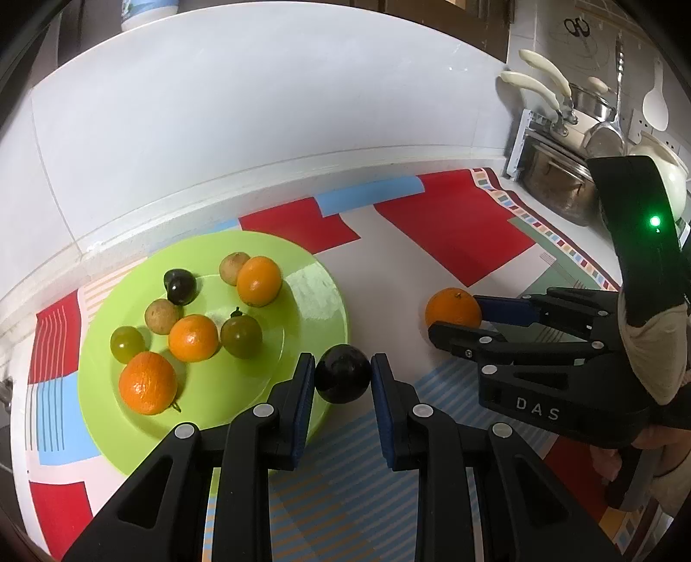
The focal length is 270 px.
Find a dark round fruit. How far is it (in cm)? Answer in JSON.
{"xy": [343, 380], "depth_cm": 10.9}
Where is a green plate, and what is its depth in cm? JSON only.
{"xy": [311, 302], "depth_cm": 18.3}
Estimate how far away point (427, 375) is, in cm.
16.3
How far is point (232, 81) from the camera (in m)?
0.168
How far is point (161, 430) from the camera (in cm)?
11.9
